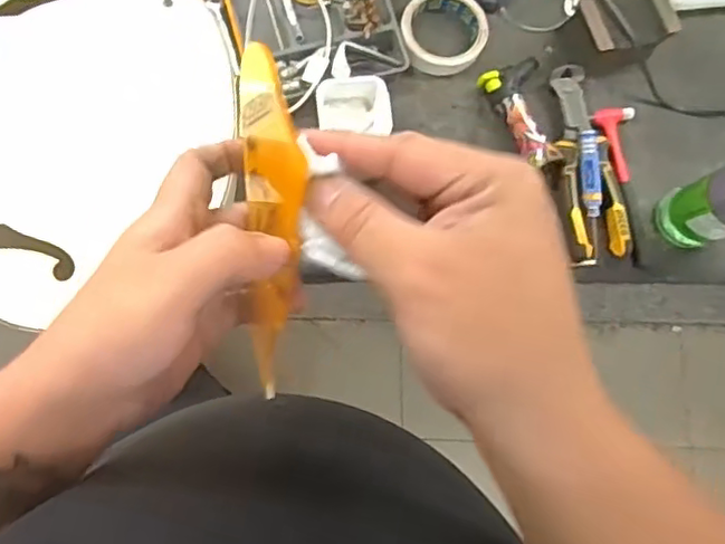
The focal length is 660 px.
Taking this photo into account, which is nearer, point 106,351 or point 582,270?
point 106,351

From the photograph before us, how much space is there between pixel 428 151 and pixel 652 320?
1.44 m

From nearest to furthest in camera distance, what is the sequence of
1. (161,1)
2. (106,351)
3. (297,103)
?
1. (106,351)
2. (161,1)
3. (297,103)

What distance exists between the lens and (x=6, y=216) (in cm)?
58.7

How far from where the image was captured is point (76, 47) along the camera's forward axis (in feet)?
2.01

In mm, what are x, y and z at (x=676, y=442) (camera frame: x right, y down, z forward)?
(628, 350, 1532)

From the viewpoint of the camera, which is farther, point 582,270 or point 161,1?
point 582,270

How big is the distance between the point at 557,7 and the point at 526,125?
17.0cm

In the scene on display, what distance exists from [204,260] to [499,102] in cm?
55.7

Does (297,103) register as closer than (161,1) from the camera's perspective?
No

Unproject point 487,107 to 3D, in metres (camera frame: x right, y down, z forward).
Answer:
(0.128, -0.181, 0.755)

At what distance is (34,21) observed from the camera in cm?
60.7

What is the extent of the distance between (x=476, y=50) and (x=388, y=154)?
1.763 ft

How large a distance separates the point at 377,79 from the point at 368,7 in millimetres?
80

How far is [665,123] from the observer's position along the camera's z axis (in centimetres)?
80.8

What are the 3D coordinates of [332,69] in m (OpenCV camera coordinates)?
(-0.038, -0.221, 0.717)

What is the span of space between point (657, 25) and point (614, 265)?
0.872 ft

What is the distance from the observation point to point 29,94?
59.1cm

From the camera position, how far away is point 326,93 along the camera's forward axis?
71.8 centimetres

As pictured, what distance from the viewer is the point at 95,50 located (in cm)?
61.8

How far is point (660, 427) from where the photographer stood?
155.3 cm

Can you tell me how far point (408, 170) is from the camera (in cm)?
26.9

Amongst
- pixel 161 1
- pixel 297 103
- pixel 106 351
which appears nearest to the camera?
pixel 106 351
